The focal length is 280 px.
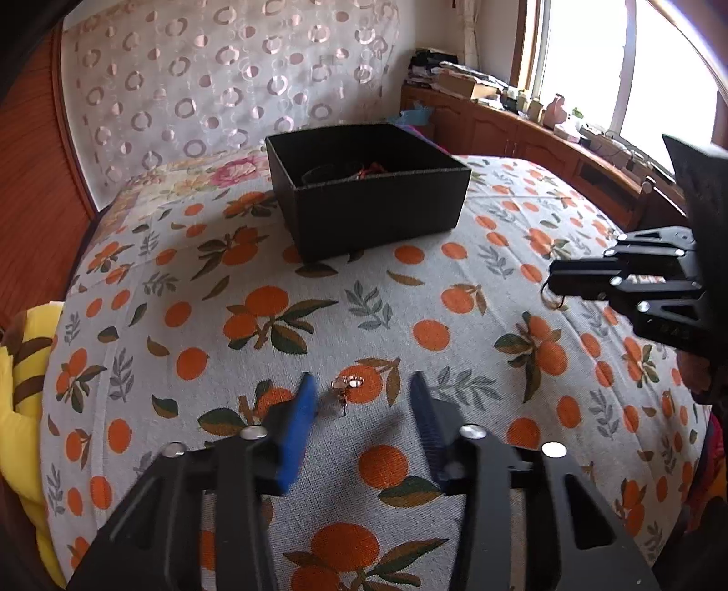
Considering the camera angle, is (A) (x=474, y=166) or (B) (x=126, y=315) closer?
(B) (x=126, y=315)

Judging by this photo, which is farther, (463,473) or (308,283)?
(308,283)

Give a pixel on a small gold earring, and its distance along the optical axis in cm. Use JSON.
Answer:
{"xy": [345, 386], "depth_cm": 13.0}

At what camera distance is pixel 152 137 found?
120.0 centimetres

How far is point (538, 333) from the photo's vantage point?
6.12 inches

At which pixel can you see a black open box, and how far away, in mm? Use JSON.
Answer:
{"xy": [369, 191], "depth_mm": 155}

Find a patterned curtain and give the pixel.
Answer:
(228,82)

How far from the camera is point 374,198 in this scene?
0.162 meters

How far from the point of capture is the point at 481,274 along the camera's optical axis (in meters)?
0.185

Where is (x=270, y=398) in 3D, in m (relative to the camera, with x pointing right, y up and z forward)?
(-0.045, -0.043, 0.125)

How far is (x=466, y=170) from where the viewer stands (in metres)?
0.170

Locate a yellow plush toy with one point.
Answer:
[23,364]

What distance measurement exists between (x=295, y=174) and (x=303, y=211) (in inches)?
4.79

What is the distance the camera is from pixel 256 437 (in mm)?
72

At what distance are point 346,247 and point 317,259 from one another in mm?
21

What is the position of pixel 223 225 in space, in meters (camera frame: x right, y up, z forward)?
(-0.121, 0.073, 0.212)

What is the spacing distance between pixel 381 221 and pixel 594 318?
7.21 inches

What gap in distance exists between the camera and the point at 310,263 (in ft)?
0.603

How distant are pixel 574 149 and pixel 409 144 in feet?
4.088

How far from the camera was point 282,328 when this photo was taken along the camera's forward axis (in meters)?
0.151

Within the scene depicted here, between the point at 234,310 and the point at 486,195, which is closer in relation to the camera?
the point at 234,310
